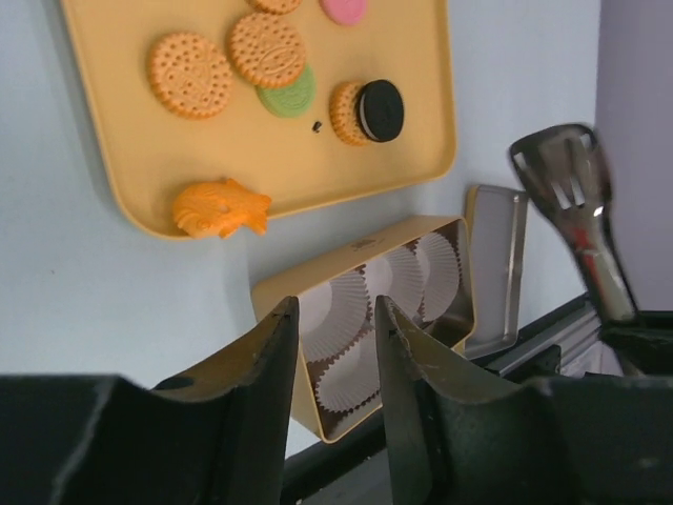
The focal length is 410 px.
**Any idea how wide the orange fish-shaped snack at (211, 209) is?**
33 millimetres

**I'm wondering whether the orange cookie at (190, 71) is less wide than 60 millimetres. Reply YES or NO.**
YES

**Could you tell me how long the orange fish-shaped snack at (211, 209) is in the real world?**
60 millimetres

